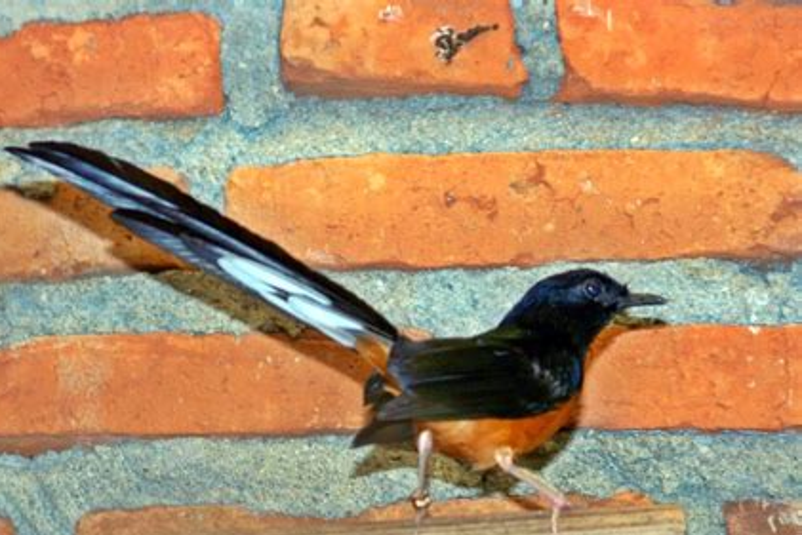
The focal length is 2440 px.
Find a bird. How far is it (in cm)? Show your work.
Pixel: (406, 370)
Edges: (12, 153), (572, 416)
Apparent size = sqrt((572 - 12)^2 + (416 - 153)^2) = 619 px
Physical size: about 22.2 cm
Depth = focal length * physical size / apparent size = 2440 * 22.2 / 619 = 87.5 cm
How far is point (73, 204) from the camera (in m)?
0.97
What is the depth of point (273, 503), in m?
0.96
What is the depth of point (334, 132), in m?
0.95
